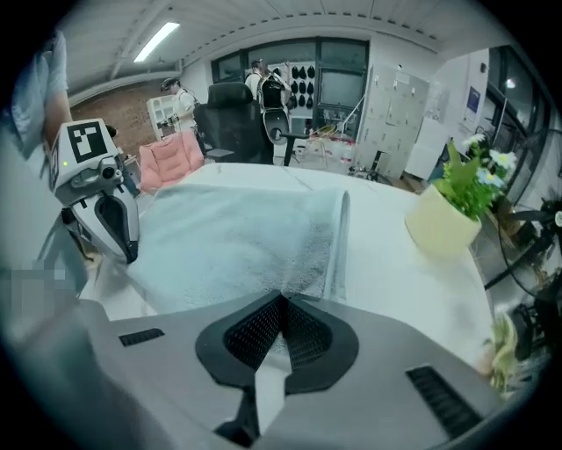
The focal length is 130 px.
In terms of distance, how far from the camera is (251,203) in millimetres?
187

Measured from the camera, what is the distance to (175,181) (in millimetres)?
1116

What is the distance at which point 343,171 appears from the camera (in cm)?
208.0

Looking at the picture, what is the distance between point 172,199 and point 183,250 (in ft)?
0.403

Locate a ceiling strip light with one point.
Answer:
(158, 39)

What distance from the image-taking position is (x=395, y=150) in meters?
1.580

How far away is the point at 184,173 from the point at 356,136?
3.030 metres

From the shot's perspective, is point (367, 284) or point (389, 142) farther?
point (389, 142)

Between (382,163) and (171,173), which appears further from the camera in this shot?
(382,163)

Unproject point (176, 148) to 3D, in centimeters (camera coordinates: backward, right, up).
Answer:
(-110.7, -115.5, 86.8)

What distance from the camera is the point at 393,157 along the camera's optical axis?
1665 millimetres

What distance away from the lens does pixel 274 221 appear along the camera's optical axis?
156mm

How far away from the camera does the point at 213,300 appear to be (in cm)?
11.4

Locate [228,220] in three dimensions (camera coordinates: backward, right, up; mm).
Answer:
(-168, -70, 10)

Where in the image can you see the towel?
(236, 236)

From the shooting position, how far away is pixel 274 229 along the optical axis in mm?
150

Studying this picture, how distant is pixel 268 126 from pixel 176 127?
5.461 feet

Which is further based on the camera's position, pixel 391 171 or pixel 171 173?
pixel 391 171

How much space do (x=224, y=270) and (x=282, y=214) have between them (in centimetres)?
9.1
